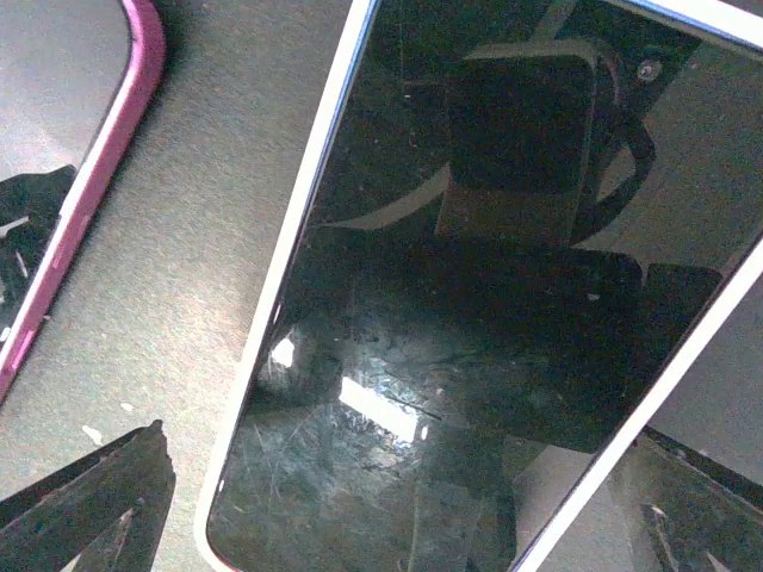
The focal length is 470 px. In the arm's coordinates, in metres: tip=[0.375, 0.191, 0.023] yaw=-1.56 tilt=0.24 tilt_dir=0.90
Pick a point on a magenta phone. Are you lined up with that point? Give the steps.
Magenta phone: pixel (80, 62)
Where the gripper would land: (391, 445)
Error right in the image ≈ -0.060 m
Error up in the image ≈ 0.076 m
Image right, in the arm's axes = (cos(yaw), sin(yaw)) = (cos(-1.56), sin(-1.56)) = (0.011, -1.000)
Image up, in the arm's axes = (-sin(yaw), cos(yaw)) = (1.000, 0.011)
Move = error right * image right + error up * image up = -0.060 * (0.011, -1.000) + 0.076 * (1.000, 0.011) = (0.075, 0.061) m
Goal = tip + move = (0.375, 0.191) + (0.075, 0.061) = (0.450, 0.252) m
Length of the move = sqrt(0.075^2 + 0.061^2) = 0.097 m
Lined up (within 0.02 m)? 0.097 >= 0.02, so no
